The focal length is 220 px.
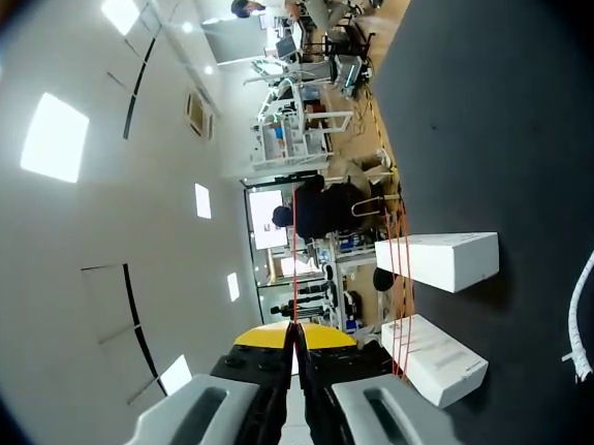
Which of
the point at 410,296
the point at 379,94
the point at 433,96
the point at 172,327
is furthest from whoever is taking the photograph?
the point at 172,327

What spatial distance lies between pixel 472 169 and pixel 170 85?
12.176 ft

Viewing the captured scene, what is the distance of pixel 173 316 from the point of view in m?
2.16

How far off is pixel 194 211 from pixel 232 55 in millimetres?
4459

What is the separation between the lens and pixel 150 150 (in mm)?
2097

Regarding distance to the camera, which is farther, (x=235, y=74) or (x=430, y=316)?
(x=235, y=74)

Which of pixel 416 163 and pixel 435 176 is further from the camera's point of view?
pixel 416 163

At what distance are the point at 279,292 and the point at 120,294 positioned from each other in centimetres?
498.0

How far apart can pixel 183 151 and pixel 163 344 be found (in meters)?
2.77

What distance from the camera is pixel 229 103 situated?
15.630 ft

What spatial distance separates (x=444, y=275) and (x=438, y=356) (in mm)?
194

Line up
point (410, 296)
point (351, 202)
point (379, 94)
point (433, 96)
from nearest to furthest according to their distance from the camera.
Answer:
1. point (433, 96)
2. point (379, 94)
3. point (351, 202)
4. point (410, 296)

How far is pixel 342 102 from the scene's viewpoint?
306.7cm

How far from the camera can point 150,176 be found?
2114 mm

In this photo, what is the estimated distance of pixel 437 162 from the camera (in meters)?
0.35

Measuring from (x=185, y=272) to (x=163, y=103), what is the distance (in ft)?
8.00

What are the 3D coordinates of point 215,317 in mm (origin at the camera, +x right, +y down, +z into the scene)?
(-1451, 1680, 3414)

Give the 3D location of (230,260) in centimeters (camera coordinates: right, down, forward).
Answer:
(-153.9, 88.4, 485.7)

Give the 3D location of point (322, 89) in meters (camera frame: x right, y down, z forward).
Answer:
(0.562, -2.902, 4.082)

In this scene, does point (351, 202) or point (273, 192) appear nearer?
point (351, 202)

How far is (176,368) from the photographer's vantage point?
185.5 cm

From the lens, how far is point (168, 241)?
243.3 centimetres

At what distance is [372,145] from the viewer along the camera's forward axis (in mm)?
2380
